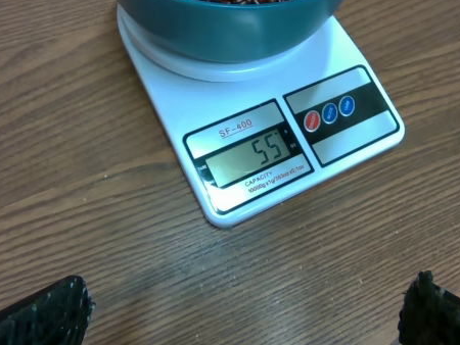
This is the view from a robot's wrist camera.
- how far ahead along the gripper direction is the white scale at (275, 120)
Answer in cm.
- roughly 14.0 cm
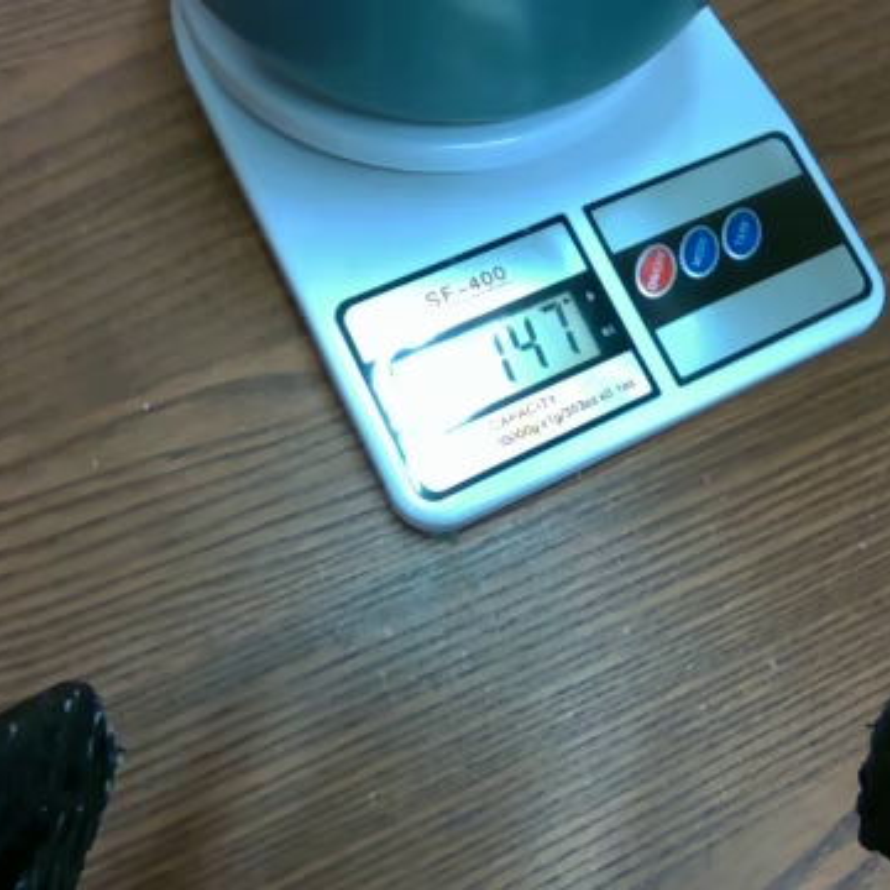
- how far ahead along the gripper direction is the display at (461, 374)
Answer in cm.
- roughly 12.0 cm
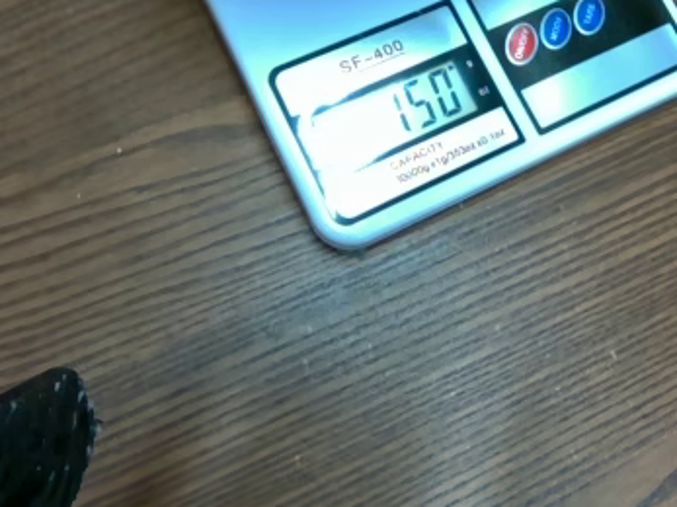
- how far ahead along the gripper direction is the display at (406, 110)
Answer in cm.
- roughly 12.5 cm
